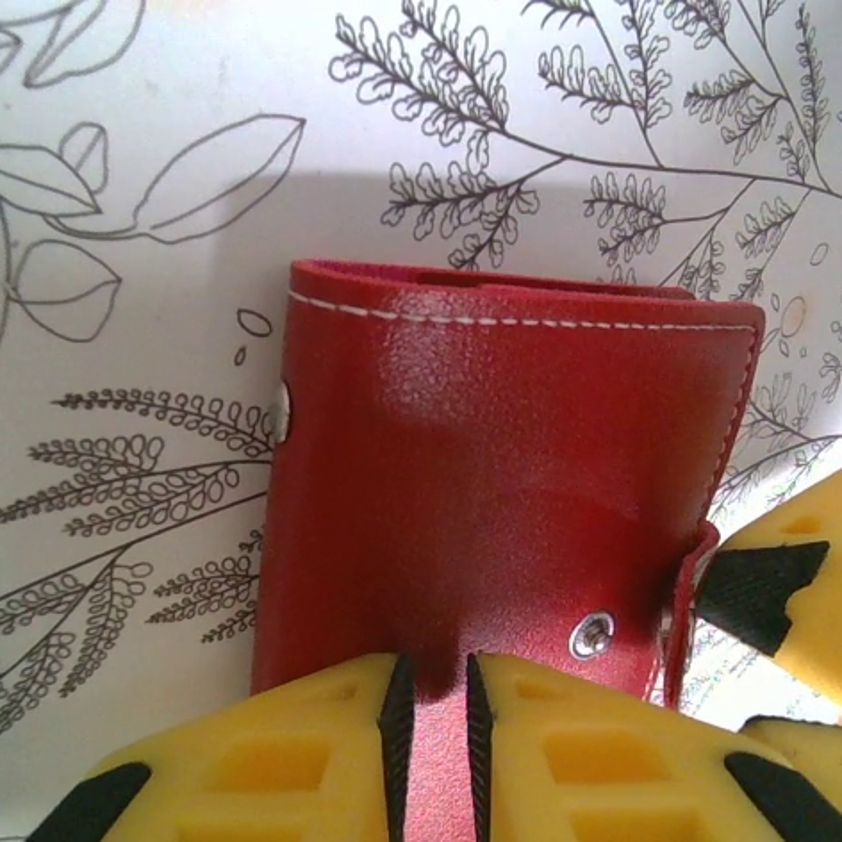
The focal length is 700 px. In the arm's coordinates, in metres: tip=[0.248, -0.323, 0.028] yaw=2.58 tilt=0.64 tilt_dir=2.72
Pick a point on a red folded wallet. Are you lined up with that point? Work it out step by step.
Red folded wallet: at (505, 482)
Going straight down, the gripper lands at: (436, 683)
Error right in the picture ≈ 0.006 m
Error up in the picture ≈ 0.031 m
Picture right, in the arm's axes = (cos(yaw), sin(yaw)) = (cos(2.58), sin(2.58)) = (-0.846, 0.533)
Picture up, in the arm's axes = (-sin(yaw), cos(yaw)) = (-0.533, -0.846)
Move = error right * picture right + error up * picture up = 0.006 * (-0.846, 0.533) + 0.031 * (-0.533, -0.846) = (-0.022, -0.023) m
Target = tip + move = (0.248, -0.323) + (-0.022, -0.023) = (0.226, -0.346) m
Distance to move = sqrt((-0.022)^2 + (-0.023)^2) = 0.032 m
Lined up (within 0.02 m)? 0.032 >= 0.02, so no
